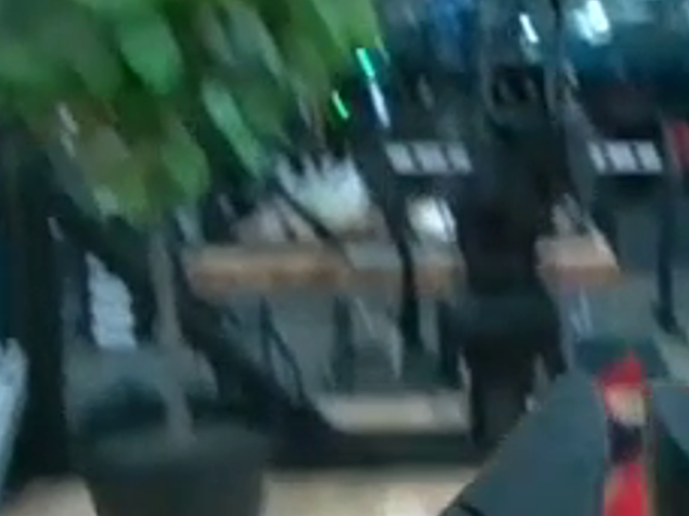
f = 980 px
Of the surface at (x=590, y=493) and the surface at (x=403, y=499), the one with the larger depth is the surface at (x=403, y=499).
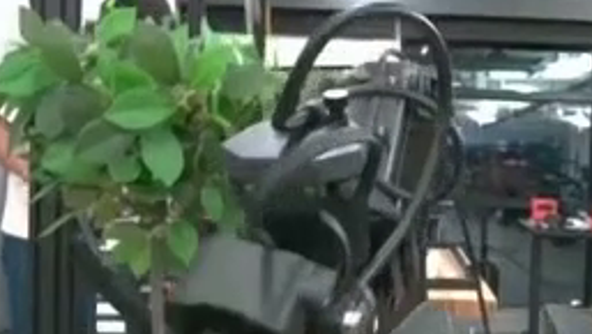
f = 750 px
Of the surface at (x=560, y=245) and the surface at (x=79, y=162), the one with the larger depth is the surface at (x=560, y=245).
